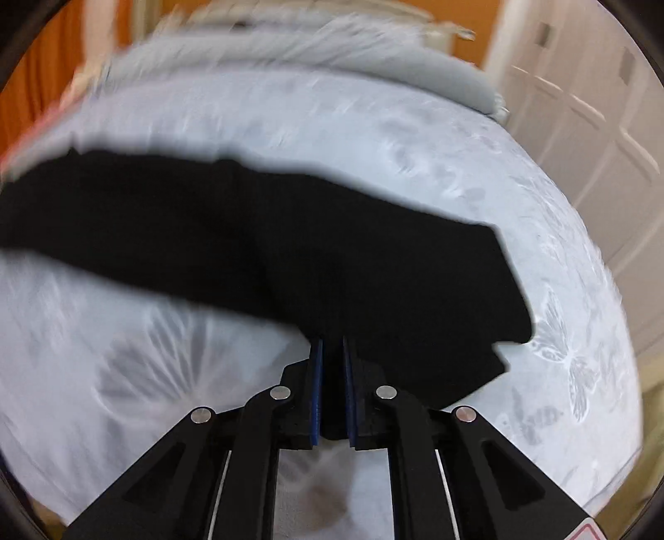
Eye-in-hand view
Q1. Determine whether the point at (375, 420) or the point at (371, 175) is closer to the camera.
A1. the point at (375, 420)

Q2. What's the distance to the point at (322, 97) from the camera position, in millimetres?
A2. approx. 376 millimeters

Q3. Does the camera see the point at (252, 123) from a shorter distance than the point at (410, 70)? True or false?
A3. true

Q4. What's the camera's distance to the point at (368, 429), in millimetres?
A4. approx. 65 millimeters

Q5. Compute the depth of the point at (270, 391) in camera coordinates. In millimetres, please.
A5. approx. 76 millimeters

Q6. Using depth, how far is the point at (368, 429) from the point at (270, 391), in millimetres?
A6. approx. 33 millimeters

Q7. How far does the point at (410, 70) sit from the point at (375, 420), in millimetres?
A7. approx. 874 millimeters

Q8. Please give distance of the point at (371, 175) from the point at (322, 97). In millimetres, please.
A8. approx. 269 millimeters

